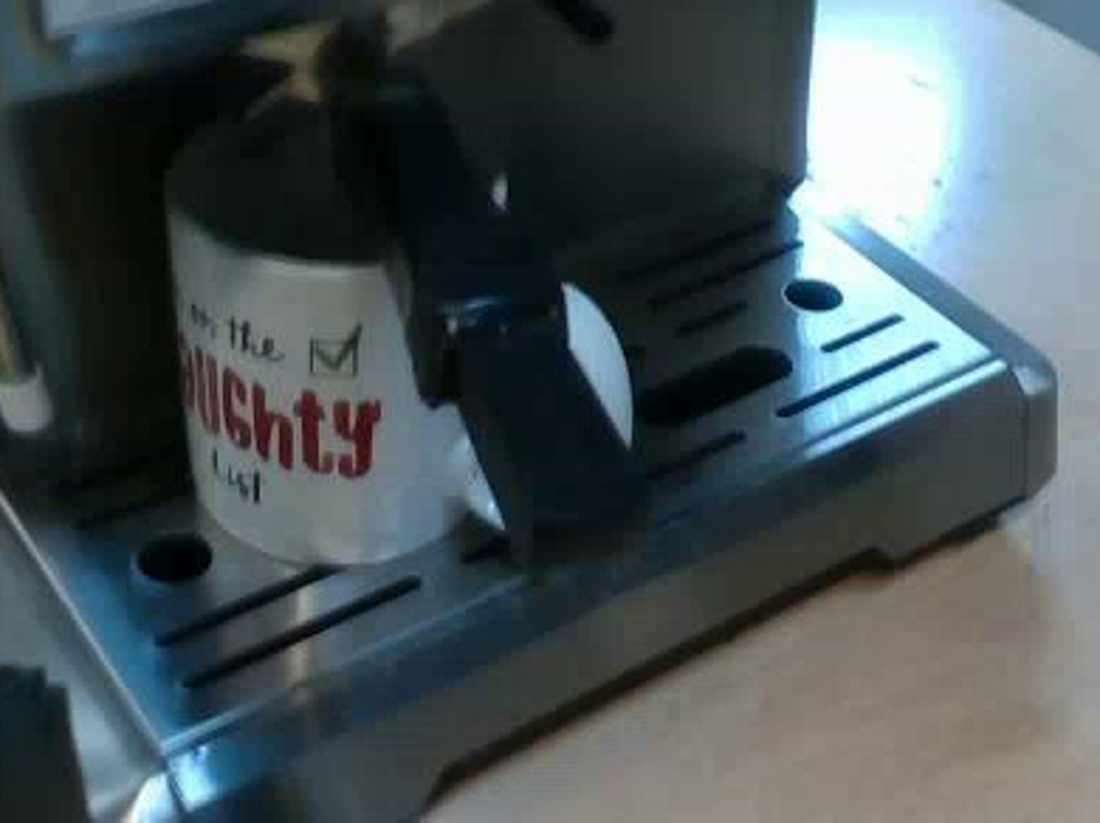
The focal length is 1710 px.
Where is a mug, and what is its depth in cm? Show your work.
Location: (322, 460)
Endpoints: (199, 138), (371, 558)
Size in pixels = sqrt((371 - 199)**2 + (558 - 138)**2) = 454 px
True size ~ 11.2 cm
Distance from the camera = focal length * true size / size in pixels = 1710 * 11.2 / 454 = 42.2 cm
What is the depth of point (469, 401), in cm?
28.7
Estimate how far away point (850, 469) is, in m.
0.48
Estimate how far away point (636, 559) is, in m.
0.45
